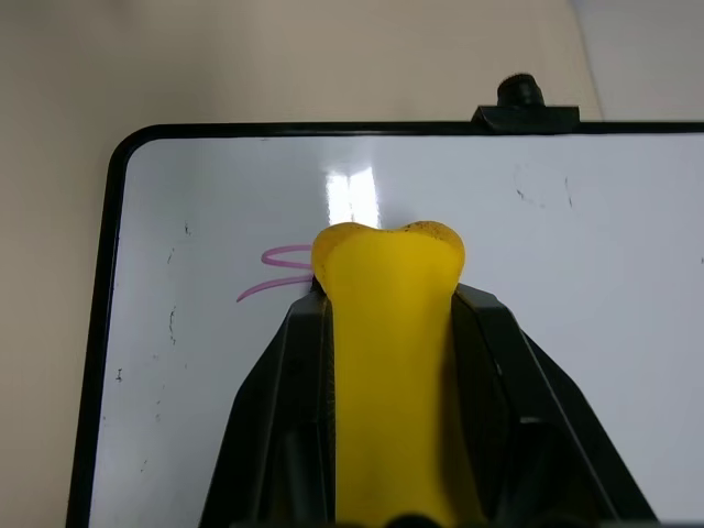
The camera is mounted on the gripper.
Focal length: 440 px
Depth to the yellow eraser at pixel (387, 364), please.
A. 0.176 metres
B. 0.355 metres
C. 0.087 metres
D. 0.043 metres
C
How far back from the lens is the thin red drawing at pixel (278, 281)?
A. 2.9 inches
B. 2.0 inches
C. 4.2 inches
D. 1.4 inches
C
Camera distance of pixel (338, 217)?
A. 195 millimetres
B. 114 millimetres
B
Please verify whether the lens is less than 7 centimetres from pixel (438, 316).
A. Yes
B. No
B
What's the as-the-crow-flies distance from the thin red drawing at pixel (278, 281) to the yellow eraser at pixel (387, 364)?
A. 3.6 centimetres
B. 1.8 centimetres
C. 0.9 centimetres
A
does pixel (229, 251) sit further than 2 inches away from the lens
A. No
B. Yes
B
